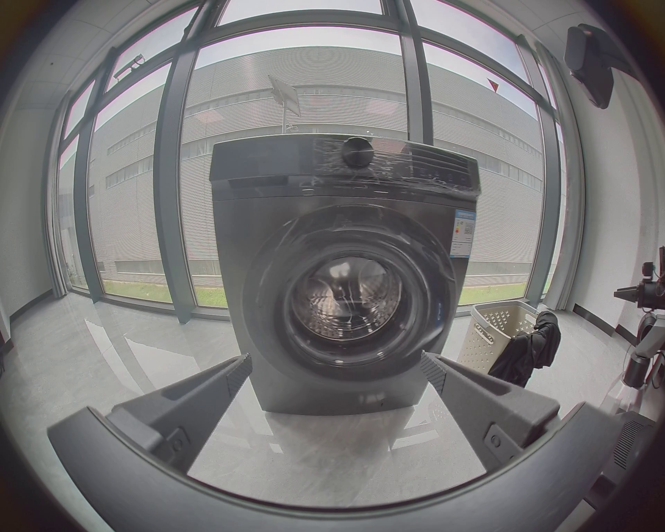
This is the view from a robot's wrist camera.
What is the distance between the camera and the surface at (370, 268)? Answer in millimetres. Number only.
391
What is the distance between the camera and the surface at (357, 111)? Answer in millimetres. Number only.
802
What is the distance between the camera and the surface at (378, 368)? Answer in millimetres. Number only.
459
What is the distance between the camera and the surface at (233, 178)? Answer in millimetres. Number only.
294
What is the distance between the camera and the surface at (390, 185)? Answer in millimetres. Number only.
310
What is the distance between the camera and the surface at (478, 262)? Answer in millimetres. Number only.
1102
